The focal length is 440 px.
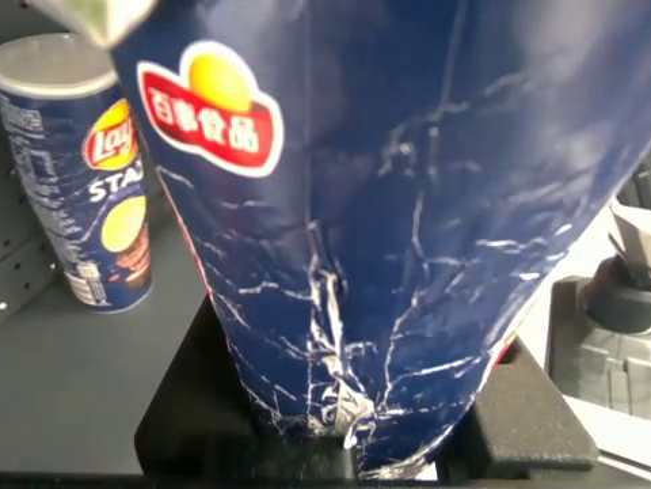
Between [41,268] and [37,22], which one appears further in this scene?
[41,268]

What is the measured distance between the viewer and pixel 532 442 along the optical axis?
0.067 metres

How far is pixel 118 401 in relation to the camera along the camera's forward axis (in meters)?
0.309

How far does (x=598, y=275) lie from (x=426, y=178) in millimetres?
614

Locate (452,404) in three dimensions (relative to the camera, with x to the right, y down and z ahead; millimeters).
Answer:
(19, 24, 66)

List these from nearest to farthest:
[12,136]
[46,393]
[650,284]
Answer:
[12,136] → [46,393] → [650,284]

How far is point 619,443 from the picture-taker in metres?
0.467

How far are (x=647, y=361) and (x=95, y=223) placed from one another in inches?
23.95

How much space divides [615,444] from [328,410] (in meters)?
0.531

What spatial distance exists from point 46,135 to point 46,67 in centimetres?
3.7

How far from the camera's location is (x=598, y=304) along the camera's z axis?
0.558 metres

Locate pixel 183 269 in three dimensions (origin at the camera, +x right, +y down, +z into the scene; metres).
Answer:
(-0.132, 0.023, 0.405)

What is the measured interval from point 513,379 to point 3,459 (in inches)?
12.89

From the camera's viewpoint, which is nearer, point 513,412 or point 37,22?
point 513,412

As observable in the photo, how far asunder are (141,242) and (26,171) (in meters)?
0.103

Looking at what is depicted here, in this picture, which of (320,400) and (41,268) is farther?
(41,268)

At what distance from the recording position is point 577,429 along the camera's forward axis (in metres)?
0.071

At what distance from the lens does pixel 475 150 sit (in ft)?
0.129

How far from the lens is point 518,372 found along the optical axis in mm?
79

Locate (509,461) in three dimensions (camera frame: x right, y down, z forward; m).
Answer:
(0.027, 0.031, 0.065)

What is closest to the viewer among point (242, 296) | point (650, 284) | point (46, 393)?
point (242, 296)

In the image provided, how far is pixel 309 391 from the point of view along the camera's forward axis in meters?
0.062

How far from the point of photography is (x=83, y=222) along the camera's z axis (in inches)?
11.43
